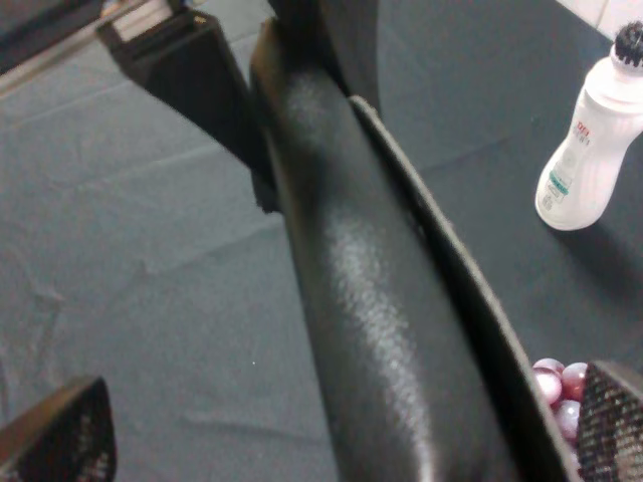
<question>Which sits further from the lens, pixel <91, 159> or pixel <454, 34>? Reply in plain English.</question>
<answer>Of pixel <454, 34> and pixel <91, 159>, the one farther from the camera is pixel <454, 34>.</answer>
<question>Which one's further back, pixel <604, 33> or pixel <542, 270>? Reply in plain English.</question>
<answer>For pixel <604, 33> versus pixel <542, 270>, the deeper object is pixel <604, 33>.</answer>
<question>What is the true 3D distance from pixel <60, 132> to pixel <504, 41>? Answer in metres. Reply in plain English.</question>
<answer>Pixel <60, 132> and pixel <504, 41> sit about 0.383 m from each other.</answer>
